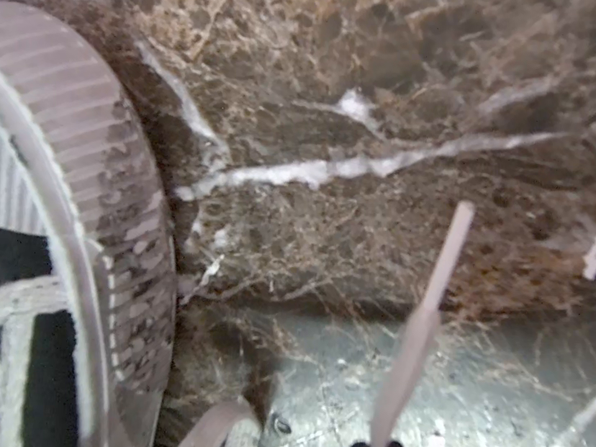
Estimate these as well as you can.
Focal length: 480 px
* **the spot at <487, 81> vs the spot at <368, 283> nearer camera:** The spot at <487, 81>.
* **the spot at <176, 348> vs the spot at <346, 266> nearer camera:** The spot at <346, 266>.
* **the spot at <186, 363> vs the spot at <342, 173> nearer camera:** The spot at <342, 173>.
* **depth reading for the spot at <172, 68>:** 0.138m.
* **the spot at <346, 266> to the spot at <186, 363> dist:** 0.061m.
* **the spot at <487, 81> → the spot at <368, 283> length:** 0.056m.
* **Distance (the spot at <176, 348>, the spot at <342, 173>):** 0.074m.
